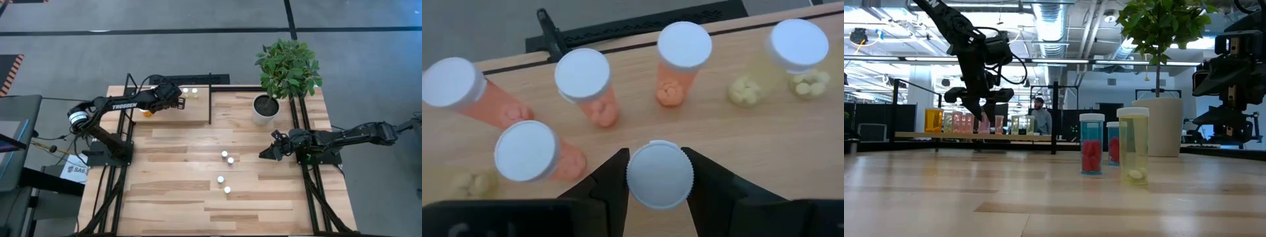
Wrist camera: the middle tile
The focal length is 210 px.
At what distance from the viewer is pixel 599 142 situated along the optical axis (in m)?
0.154

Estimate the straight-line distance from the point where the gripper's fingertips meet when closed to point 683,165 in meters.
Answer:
0.026

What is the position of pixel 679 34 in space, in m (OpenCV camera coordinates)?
(0.022, -0.042, 0.105)

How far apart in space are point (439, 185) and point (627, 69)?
0.158m

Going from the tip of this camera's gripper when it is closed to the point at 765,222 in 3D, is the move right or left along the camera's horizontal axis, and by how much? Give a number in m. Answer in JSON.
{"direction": "right", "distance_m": 0.019}

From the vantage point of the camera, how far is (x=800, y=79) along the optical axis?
0.506 feet

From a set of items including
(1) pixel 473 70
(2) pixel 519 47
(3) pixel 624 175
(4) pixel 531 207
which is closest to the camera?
(4) pixel 531 207

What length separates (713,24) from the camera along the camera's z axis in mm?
235

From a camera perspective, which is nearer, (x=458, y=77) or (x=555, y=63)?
(x=458, y=77)

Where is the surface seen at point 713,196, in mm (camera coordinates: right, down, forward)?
(26, 25, 70)

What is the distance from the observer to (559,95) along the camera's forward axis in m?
0.167

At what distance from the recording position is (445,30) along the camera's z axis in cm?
128.4

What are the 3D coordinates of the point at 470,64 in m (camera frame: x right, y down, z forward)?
(-0.082, -0.028, 0.105)

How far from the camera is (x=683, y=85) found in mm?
129

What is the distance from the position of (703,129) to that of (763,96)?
5.1cm

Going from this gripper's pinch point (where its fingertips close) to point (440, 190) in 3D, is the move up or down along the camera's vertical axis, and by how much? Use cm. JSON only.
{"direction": "down", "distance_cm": 2.9}

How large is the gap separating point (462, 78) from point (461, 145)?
7.8 cm

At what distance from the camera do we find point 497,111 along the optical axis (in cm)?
12.6

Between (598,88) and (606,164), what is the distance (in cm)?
3.5

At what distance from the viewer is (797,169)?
0.470 ft

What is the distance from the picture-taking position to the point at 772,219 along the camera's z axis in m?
0.044

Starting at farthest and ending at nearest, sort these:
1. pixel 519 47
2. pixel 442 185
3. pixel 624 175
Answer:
1. pixel 519 47
2. pixel 442 185
3. pixel 624 175

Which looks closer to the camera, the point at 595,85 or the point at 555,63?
the point at 595,85

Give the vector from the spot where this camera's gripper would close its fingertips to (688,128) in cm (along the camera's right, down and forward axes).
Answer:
(2.8, -1.4, 4.5)

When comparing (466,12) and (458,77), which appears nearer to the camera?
(458,77)

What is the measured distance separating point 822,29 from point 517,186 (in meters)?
0.266

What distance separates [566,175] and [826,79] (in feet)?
0.616
